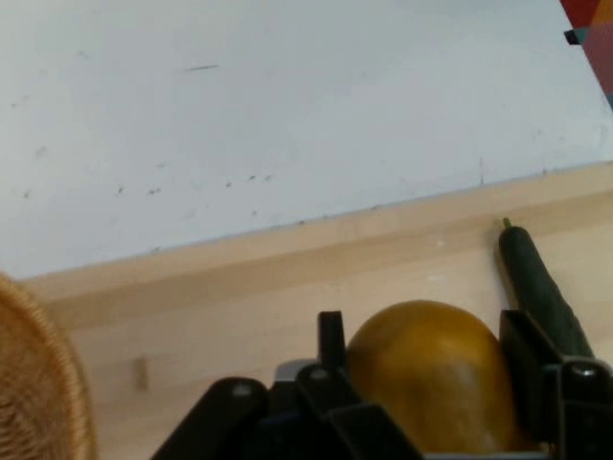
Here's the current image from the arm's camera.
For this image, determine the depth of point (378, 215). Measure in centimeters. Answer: About 44.3cm
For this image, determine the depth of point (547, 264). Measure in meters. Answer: About 0.416m
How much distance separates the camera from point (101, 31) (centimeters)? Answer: About 56.1cm
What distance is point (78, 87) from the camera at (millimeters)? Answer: About 529mm
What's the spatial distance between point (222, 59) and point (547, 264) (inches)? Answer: About 11.4in
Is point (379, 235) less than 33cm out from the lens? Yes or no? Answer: No
